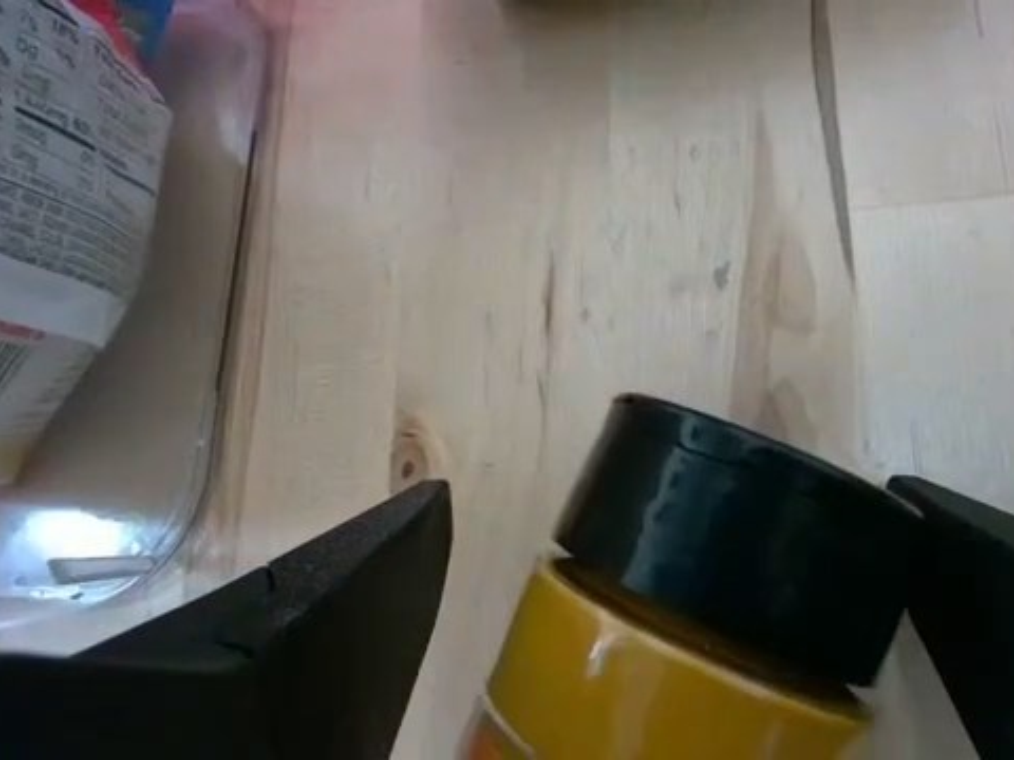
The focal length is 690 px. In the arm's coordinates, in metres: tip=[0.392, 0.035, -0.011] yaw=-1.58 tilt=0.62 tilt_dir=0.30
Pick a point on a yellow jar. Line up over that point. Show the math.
Yellow jar: pixel (626, 687)
Going straight down, the gripper lands at: (673, 506)
Gap right in the image ≈ -0.002 m
Gap up in the image ≈ -0.022 m
Image right, in the arm's axes = (cos(yaw), sin(yaw)) = (cos(-1.58), sin(-1.58)) = (-0.009, -1.000)
Image up, in the arm's axes = (-sin(yaw), cos(yaw)) = (1.000, -0.009)
Move = gap right · image right + gap up · image up = -0.002 · (-0.009, -1.000) + (-0.022) · (1.000, -0.009) = (-0.022, 0.002) m
Goal = tip + move = (0.392, 0.035) + (-0.022, 0.002) = (0.370, 0.037) m
Length of the move = √((-0.022)² + 0.002²) = 0.022 m
Lined up before moving (within 0.02 m)? 0.022 ≥ 0.02, so no
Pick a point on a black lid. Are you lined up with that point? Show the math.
Black lid: pixel (742, 539)
Going straight down, the gripper lands at: (673, 506)
Gap right in the image ≈ 0.012 m
Gap up in the image ≈ -0.006 m
Image right, in the arm's axes = (cos(yaw), sin(yaw)) = (cos(-1.58), sin(-1.58)) = (-0.009, -1.000)
Image up, in the arm's axes = (-sin(yaw), cos(yaw)) = (1.000, -0.009)
Move = gap right · image right + gap up · image up = 0.012 · (-0.009, -1.000) + (-0.006) · (1.000, -0.009) = (-0.006, -0.012) m
Goal = tip + move = (0.392, 0.035) + (-0.006, -0.012) = (0.386, 0.023) m
Length of the move = √((-0.006)² + (-0.012)²) = 0.013 m
Lined up (within 0.02 m)? 0.013 < 0.02, so yes
